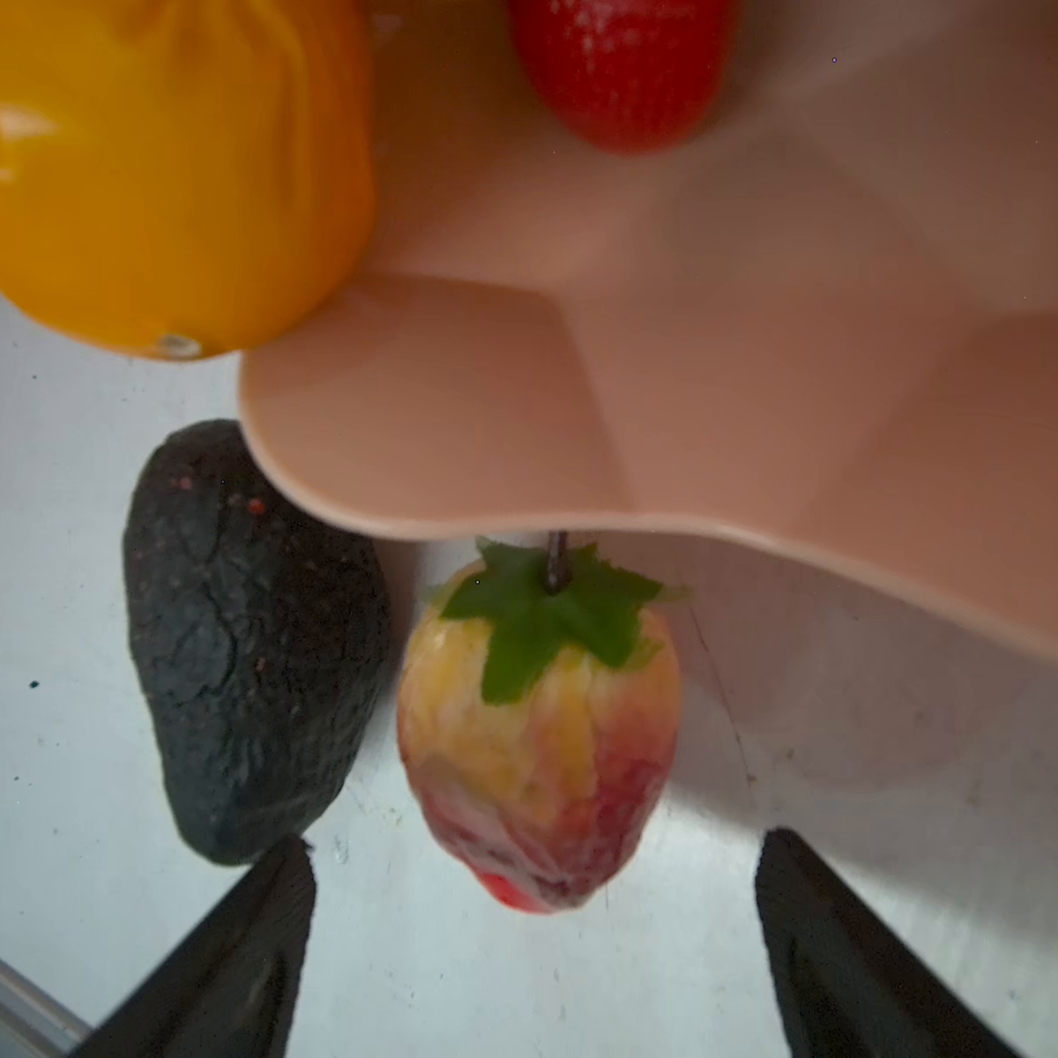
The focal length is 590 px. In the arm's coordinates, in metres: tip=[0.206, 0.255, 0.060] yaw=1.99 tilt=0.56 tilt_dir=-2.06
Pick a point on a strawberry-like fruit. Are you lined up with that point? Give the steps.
Strawberry-like fruit: at (539, 741)
Where the gripper would land: (522, 864)
Error right in the picture ≈ 0.005 m
Error up in the picture ≈ 0.021 m
Picture right, in the arm's axes = (cos(yaw), sin(yaw)) = (cos(1.99), sin(1.99)) = (-0.407, 0.913)
Picture up, in the arm's axes = (-sin(yaw), cos(yaw)) = (-0.913, -0.407)
Move = error right × picture right + error up × picture up = 0.005 × (-0.407, 0.913) + 0.021 × (-0.913, -0.407) = (-0.021, -0.004) m
Target = tip + move = (0.206, 0.255) + (-0.021, -0.004) = (0.185, 0.251) m
Length of the move = √((-0.021)² + (-0.004)²) = 0.021 m
Lined up (within 0.02 m)? 0.021 ≥ 0.02, so no
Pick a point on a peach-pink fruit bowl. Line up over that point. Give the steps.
Peach-pink fruit bowl: at (812, 413)
Where the gripper would land: (522, 864)
Error right in the picture ≈ 0.042 m
Error up in the picture ≈ 0.065 m
Picture right, in the arm's axes = (cos(yaw), sin(yaw)) = (cos(1.99), sin(1.99)) = (-0.407, 0.913)
Picture up, in the arm's axes = (-sin(yaw), cos(yaw)) = (-0.913, -0.407)
Move = error right × picture right + error up × picture up = 0.042 × (-0.407, 0.913) + 0.065 × (-0.913, -0.407) = (-0.076, 0.012) m
Target = tip + move = (0.206, 0.255) + (-0.076, 0.012) = (0.130, 0.267) m
Length of the move = √((-0.076)² + 0.012²) = 0.077 m
Lined up before moving (within 0.02 m)? 0.077 ≥ 0.02, so no
